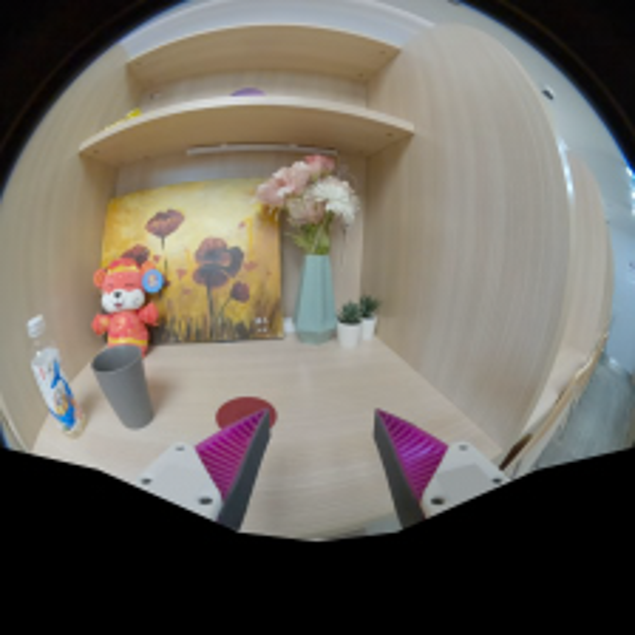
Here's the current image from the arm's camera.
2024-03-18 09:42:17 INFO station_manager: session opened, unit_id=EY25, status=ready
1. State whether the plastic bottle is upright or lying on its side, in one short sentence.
The bottle is standing upright.
2. Tell me the distance between the camera and the small potted plant at <355, 321>. Measure in centimetres.
57.3 cm
3. How far does the spot at pixel <279, 140> lie from the point of view of this shot (centimetres)?
49.7 cm
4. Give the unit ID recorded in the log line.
EY25
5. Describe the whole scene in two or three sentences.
A light wooden desk with shelves above it holds a bottle, a cup, a red plush toy, a flower painting, a vase of flowers and two little potted plants. A flat red disc lies on the desktop. Two gripper fingers with purple ridged inner faces reach in from the bottom of the view.
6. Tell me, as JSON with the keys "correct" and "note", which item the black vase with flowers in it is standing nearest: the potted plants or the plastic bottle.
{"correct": false, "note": "The vase holding the flowers is pale green, not black, and it stands nearest the potted plants."}
7. What's the depth to the light wooden table at <313, 398> (centimetres)?
38.3 cm
8. Which is nearer to us in this shot, the flower painting at <194, 262> or the grey cup at <123, 386>?
The grey cup
